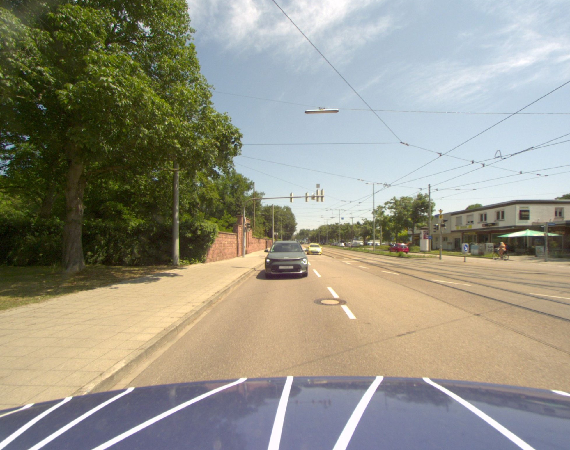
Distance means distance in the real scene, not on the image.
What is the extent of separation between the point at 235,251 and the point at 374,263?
1158 cm

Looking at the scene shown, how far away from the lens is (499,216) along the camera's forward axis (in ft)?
132

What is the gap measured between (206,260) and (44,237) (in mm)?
9165

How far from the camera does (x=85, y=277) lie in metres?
10.1

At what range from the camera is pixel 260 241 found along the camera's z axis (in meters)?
39.4

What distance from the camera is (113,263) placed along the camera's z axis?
1357cm

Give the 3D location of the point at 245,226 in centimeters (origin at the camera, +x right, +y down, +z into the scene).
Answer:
(-404, 19, 2761)

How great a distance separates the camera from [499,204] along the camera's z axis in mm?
36069

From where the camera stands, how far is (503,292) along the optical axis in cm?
837

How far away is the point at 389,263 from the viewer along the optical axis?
65.6 feet

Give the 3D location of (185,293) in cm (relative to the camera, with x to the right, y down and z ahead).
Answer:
(-293, 203, 775)

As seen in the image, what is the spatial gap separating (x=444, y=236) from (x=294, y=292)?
54852 mm

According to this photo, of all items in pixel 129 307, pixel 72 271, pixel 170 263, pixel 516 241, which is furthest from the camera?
pixel 516 241

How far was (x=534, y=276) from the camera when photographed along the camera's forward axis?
12.2m

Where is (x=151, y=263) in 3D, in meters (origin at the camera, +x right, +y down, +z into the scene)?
(-6.95, 2.05, 13.88)

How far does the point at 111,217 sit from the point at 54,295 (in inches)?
782

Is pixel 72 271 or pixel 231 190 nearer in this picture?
pixel 72 271

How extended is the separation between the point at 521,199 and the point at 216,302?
41.4 metres

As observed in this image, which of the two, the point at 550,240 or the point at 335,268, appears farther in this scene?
the point at 550,240

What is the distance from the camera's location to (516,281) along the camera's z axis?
34.6 ft

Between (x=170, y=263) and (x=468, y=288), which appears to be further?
(x=170, y=263)

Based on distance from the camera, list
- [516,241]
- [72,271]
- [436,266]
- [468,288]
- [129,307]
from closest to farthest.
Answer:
[129,307] → [468,288] → [72,271] → [436,266] → [516,241]

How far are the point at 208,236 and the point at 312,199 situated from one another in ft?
38.3
